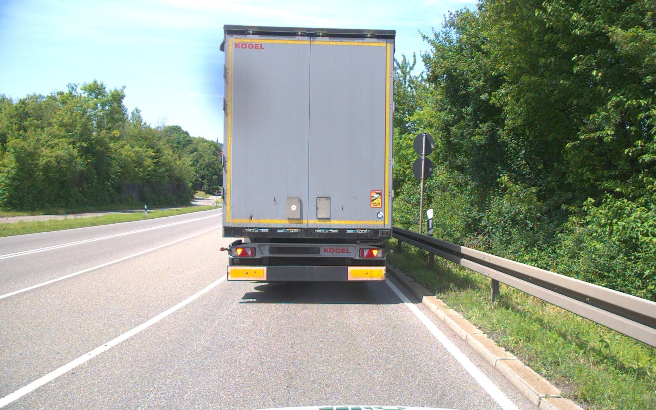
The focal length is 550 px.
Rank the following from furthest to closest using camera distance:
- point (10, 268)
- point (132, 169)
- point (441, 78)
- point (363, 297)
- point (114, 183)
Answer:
point (132, 169), point (114, 183), point (441, 78), point (10, 268), point (363, 297)

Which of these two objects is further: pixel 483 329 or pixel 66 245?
pixel 66 245

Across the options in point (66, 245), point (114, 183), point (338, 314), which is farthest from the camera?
point (114, 183)

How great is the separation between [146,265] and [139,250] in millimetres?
3627

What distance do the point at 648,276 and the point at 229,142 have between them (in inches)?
250

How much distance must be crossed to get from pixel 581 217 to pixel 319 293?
536cm

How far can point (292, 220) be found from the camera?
8.11 m

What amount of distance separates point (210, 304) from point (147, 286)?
6.99ft

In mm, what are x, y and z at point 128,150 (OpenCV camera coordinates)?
(-26816, -6372, 72179)

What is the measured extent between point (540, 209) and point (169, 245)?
11.5 metres

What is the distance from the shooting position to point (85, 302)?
8.22 m

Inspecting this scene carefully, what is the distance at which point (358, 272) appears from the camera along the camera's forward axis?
8269 millimetres

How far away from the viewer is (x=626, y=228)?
333 inches

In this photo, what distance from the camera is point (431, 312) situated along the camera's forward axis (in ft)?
25.2

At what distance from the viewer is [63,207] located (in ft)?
158

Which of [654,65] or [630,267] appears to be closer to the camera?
[654,65]

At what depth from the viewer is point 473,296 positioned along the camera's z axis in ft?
25.6

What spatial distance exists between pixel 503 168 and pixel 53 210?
4010 cm

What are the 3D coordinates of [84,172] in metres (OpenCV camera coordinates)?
(-23.63, -2.69, 52.35)

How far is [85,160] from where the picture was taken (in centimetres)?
5362

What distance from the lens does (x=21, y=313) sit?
7410mm

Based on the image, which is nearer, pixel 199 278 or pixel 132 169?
pixel 199 278

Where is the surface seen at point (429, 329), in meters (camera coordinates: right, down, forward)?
(1.19, 1.50, 6.83)
